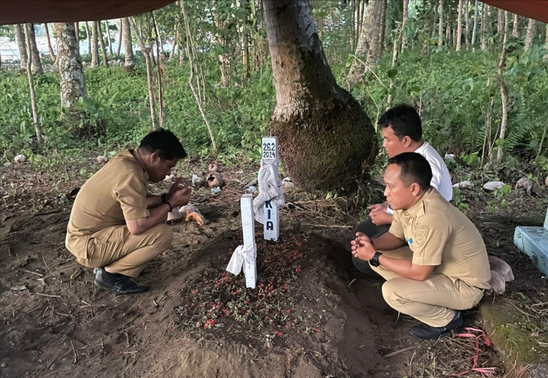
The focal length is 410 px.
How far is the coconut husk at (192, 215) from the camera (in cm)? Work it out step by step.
Endpoints: (186, 204), (202, 225)
Physical size ≈ 26.8 cm
Size in pixels = √((202 - 186)² + (225 - 204)²) = 26 px
Distance from the camera = focal length · physical size / size in pixels = 410 · 26.8 / 26 = 422.6 cm
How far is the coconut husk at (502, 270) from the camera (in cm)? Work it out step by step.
Endpoints: (488, 258), (514, 278)
Physical size ≈ 22.2 cm
Size in pixels = √((514 - 488)² + (278 - 258)²) = 33 px
Distance from the camera = focal length · physical size / size in pixels = 410 · 22.2 / 33 = 275.8 cm
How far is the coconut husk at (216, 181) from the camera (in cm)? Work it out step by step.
Endpoints: (205, 180), (224, 180)
Physical size ≈ 22.9 cm
Size in pixels = 224 - 205 = 19 px
Distance from the camera = focal length · physical size / size in pixels = 410 · 22.9 / 19 = 494.2 cm
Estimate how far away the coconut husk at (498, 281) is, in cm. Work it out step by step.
Endpoints: (497, 272), (496, 294)
Physical size ≈ 14.5 cm
Size in pixels = √((497 - 496)² + (294 - 272)²) = 22 px
Distance from the camera = focal length · physical size / size in pixels = 410 · 14.5 / 22 = 270.2 cm
